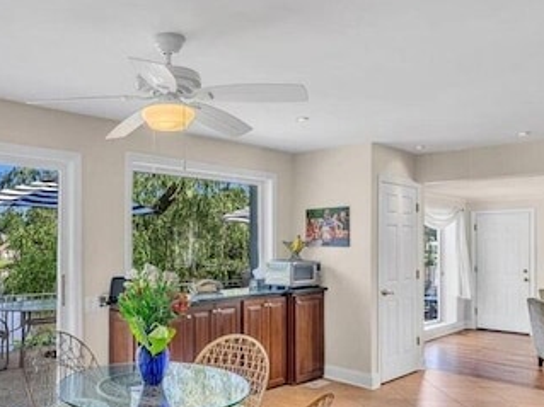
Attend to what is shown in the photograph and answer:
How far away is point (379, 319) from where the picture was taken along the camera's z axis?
18.5 feet

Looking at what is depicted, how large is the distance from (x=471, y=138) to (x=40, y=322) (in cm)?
430

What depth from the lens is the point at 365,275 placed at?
560 cm

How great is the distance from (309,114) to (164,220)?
5.49 feet

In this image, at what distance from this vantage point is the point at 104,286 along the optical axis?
410 centimetres

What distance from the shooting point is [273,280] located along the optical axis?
18.4 feet

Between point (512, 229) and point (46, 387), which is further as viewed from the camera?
point (512, 229)

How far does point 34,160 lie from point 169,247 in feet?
5.46

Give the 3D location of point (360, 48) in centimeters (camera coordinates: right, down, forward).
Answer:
(44, -80, 290)

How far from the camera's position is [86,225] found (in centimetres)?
399

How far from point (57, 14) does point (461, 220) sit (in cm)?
822

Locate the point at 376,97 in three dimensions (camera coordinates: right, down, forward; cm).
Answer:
(69, -73, 391)

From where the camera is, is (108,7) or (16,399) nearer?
(108,7)

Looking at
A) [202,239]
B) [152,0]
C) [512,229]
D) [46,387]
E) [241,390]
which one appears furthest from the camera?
[512,229]

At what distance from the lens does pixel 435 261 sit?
921cm

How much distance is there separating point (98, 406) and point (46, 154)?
7.13ft

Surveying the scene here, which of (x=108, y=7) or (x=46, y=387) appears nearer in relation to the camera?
(x=108, y=7)

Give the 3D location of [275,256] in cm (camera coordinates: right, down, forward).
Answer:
(1, 59, 602)

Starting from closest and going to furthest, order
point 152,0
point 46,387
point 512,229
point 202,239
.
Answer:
point 152,0
point 46,387
point 202,239
point 512,229

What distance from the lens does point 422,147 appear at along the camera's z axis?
19.7 feet

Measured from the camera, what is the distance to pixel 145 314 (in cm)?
247

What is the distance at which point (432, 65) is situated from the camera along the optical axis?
3.25 metres

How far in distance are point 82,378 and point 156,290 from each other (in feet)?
2.35
